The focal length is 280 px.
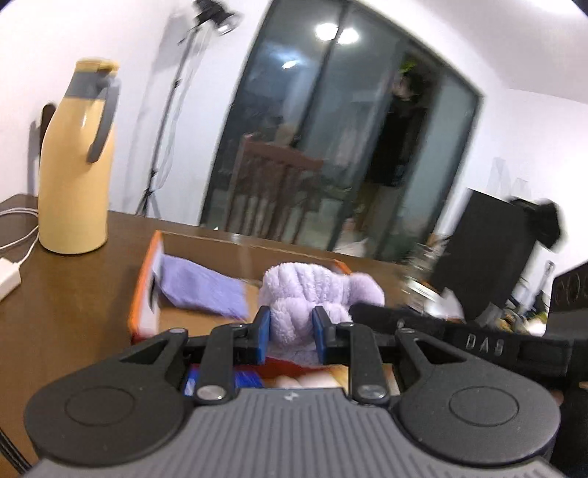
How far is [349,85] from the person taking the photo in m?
1.857

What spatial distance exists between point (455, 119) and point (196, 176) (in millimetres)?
2445

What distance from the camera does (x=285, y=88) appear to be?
1.760 meters

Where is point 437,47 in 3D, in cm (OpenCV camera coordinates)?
(130.6, -176.9, 172.1)

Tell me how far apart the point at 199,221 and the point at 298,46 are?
1.492m

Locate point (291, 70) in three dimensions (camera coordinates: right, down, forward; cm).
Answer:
(0.0, -126.8, 170.6)

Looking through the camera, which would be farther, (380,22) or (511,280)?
(380,22)

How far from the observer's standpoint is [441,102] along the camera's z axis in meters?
2.061

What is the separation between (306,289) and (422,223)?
2.770 meters

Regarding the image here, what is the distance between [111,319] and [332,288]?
0.892 feet

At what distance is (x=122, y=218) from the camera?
0.517 m

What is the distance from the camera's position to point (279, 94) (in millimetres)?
1769

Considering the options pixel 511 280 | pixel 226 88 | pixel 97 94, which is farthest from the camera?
pixel 226 88

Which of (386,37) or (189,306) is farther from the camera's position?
(386,37)

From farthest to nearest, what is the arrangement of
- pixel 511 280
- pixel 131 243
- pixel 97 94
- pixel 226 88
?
1. pixel 226 88
2. pixel 511 280
3. pixel 131 243
4. pixel 97 94

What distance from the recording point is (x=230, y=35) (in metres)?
1.376

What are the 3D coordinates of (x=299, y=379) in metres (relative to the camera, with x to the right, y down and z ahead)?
(0.007, 0.130, 0.246)

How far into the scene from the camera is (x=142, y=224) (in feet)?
1.708

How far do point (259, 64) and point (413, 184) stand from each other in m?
1.697

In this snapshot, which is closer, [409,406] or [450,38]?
[409,406]

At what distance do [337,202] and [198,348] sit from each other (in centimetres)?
227.7

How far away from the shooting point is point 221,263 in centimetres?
43.0

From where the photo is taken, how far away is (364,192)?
268.5 cm
